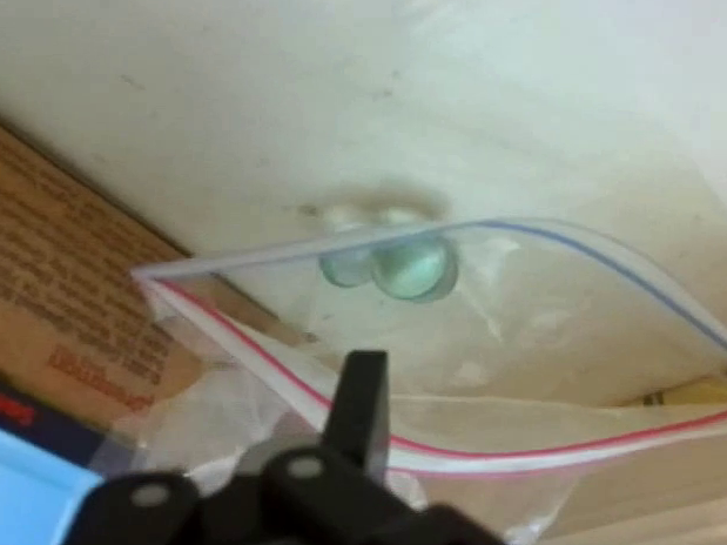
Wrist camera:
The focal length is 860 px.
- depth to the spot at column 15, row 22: 17 centimetres
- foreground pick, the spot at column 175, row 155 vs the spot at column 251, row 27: the spot at column 251, row 27
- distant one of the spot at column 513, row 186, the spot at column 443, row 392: the spot at column 443, row 392
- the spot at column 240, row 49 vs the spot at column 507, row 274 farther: the spot at column 507, row 274
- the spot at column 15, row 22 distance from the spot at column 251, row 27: 4 centimetres
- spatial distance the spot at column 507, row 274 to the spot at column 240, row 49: 9 centimetres
